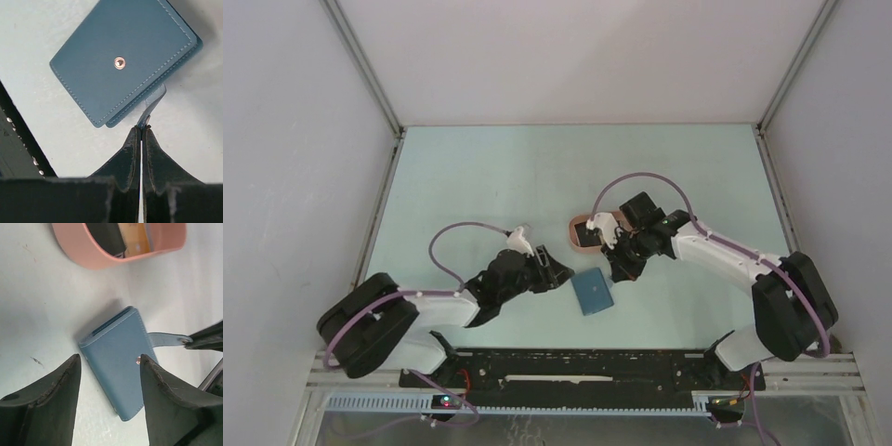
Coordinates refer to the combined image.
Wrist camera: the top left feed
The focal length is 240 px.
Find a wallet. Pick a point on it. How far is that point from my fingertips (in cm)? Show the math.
Where the fingertips would meet: pixel (141, 132), depth: about 14.9 cm
Wallet: pixel (129, 39), depth: about 16.8 cm
Ahead = object depth - fingertip depth = 16.8 - 14.9 = 1.9 cm
Right of the fingertips: about -0.9 cm
Down from the fingertips: about -6.3 cm
Total distance = sqrt(ahead^2 + right^2 + down^2) = sqrt(1.9^2 + (-0.9)^2 + (-6.3)^2) = 6.6 cm
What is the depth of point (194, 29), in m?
0.177
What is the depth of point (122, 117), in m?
0.186
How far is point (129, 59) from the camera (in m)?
0.171
